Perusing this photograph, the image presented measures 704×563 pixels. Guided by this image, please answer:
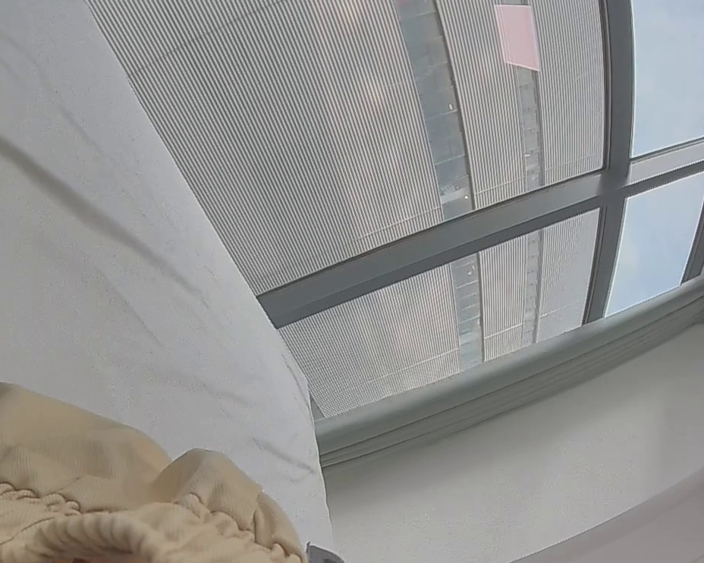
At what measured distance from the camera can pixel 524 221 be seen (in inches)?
60.25

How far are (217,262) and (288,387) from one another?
52.1 centimetres

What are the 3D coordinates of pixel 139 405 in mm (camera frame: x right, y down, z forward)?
(-270, 154, 439)

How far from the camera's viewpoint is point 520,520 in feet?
5.531

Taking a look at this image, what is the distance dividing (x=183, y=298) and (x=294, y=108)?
2.529ft

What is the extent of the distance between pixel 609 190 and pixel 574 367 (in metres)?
0.980

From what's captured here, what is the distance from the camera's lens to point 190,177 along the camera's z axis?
4.037 ft

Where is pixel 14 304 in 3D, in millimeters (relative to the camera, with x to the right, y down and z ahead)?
(-322, 11, 294)

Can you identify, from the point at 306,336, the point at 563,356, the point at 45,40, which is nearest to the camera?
the point at 45,40

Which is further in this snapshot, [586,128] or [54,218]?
[586,128]

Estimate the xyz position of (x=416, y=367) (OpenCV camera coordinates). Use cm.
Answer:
(32.2, 41.2, 189.8)

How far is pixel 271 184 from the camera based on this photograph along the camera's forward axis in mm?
1335

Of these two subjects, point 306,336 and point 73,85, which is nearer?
point 73,85

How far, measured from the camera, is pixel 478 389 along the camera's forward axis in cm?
191.0

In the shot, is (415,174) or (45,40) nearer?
(45,40)

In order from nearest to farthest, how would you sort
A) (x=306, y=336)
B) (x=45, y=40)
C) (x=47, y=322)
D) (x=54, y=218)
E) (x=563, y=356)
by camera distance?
(x=47, y=322), (x=54, y=218), (x=45, y=40), (x=306, y=336), (x=563, y=356)

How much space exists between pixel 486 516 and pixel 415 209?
1513 millimetres

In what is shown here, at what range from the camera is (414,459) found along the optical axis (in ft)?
6.653

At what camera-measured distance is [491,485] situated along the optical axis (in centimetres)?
184.9

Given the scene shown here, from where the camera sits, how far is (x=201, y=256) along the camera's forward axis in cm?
94.5

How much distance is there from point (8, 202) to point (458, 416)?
2.073 meters

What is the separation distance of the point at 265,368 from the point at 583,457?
1.794 m

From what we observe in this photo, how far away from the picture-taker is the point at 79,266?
425 millimetres
